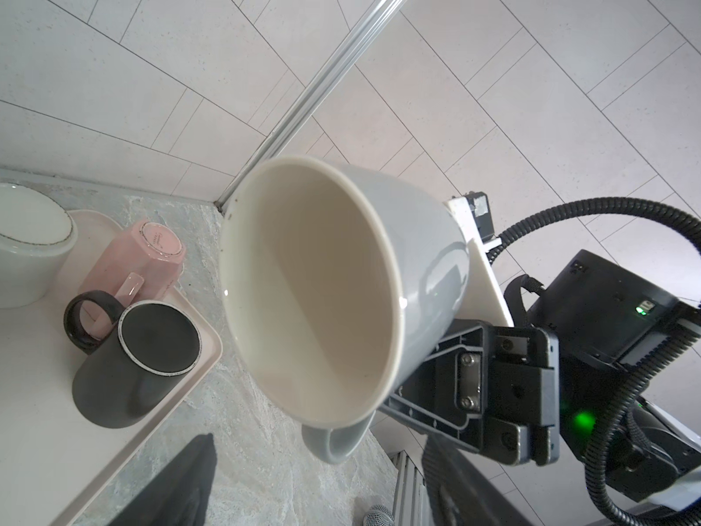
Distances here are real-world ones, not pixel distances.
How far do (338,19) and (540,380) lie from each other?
2.137 feet

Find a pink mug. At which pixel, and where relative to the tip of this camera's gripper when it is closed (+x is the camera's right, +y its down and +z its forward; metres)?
(140, 256), offset (-0.209, -0.061, 0.192)

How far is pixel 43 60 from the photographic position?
310mm

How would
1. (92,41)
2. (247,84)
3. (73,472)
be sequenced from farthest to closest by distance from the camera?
(247,84), (92,41), (73,472)

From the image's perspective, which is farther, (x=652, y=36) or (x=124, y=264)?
(x=652, y=36)

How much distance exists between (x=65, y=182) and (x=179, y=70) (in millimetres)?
228

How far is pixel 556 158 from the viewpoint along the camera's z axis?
0.589 m

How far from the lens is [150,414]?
0.292 m

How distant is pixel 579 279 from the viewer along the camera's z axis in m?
0.224

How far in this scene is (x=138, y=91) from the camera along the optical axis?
40.8 cm

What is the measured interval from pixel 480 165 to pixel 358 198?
24.22 inches

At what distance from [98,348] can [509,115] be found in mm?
715

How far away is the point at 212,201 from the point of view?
0.708 metres

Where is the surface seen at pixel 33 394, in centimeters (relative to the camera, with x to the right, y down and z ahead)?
(-28.0, 10.8, 22.6)

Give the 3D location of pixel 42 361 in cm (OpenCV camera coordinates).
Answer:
(-29.1, 8.7, 24.5)

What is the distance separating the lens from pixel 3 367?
220 mm

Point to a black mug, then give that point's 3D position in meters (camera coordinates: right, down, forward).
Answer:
(132, 364), at (-0.182, 0.079, 0.224)

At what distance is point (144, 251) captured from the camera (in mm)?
285

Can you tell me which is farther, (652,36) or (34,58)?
(652,36)
